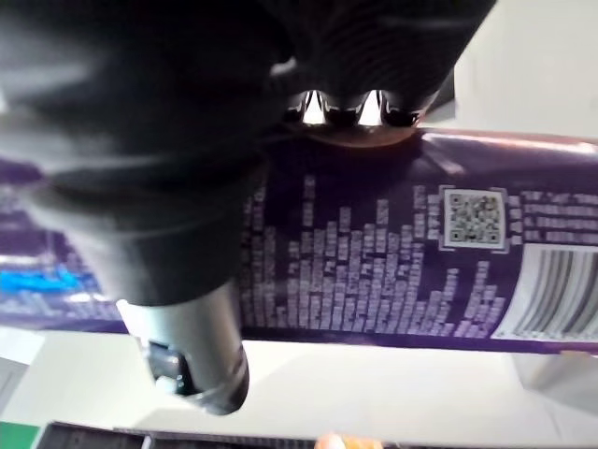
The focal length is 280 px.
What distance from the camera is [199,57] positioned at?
40 millimetres

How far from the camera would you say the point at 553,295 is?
0.265ft

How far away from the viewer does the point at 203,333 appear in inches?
2.61

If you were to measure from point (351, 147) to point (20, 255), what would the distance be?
0.10 meters

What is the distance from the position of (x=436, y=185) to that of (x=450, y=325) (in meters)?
0.04

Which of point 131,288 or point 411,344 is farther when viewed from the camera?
point 411,344

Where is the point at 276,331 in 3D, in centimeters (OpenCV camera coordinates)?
(-0.5, 3.0, 8.7)

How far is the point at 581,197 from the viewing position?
0.261 feet

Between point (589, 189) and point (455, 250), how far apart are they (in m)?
0.04

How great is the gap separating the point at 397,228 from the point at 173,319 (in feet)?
0.20

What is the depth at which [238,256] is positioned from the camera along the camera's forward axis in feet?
0.22

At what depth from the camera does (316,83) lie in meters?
0.07

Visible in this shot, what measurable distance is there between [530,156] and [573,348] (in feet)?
0.21

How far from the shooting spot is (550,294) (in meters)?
0.08

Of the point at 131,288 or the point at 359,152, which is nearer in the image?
the point at 131,288

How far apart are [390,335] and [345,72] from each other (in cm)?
7.4

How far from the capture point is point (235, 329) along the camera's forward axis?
7.4 centimetres

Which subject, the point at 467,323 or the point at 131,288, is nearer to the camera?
the point at 131,288

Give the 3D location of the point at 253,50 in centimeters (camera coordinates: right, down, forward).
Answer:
(-0.6, -3.0, 4.5)

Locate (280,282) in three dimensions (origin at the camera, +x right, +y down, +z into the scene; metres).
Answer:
(-0.003, 0.013, 0.080)

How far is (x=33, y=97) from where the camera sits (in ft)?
0.13
